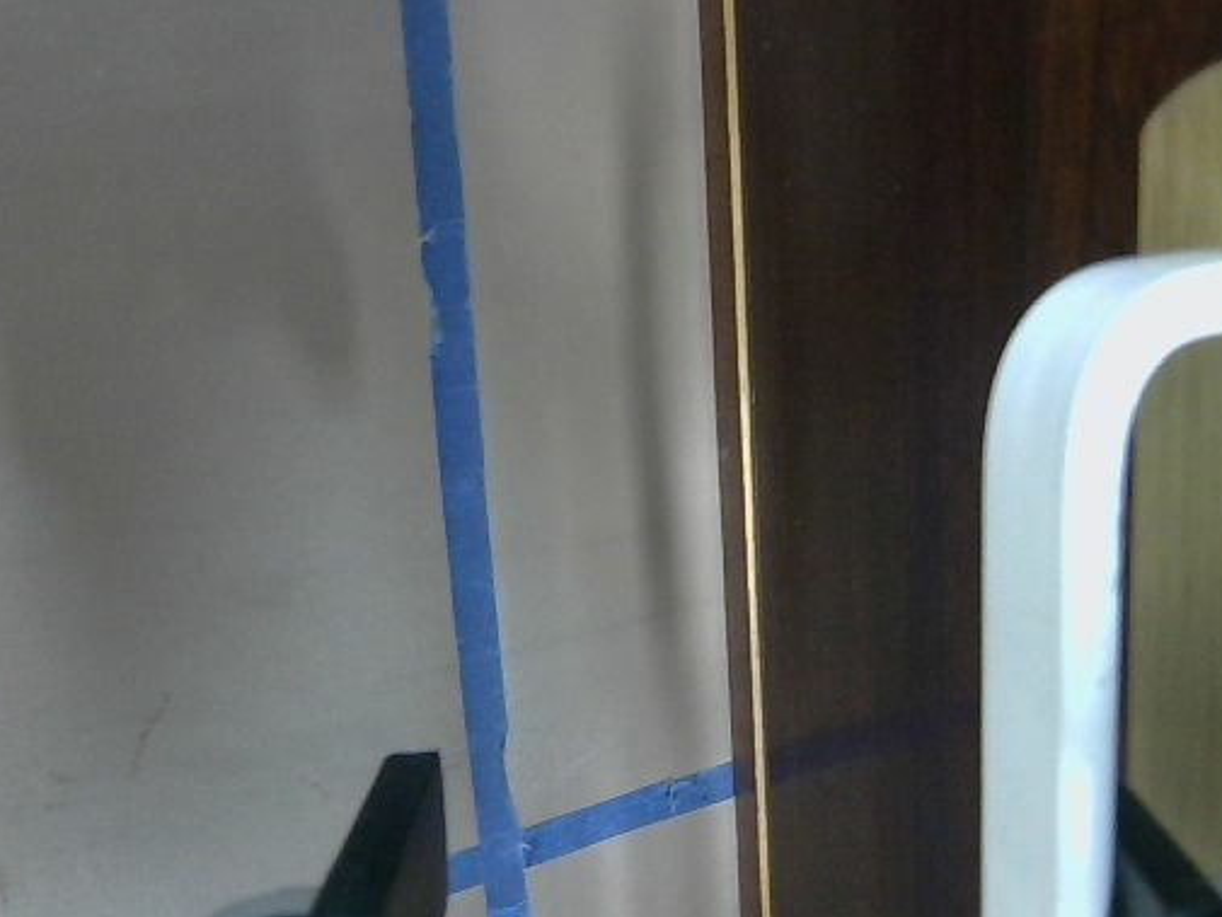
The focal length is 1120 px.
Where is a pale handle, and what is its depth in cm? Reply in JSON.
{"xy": [1092, 342], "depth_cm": 12.2}
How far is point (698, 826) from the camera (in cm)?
28.9
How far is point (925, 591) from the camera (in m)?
0.21
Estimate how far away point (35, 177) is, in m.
0.21
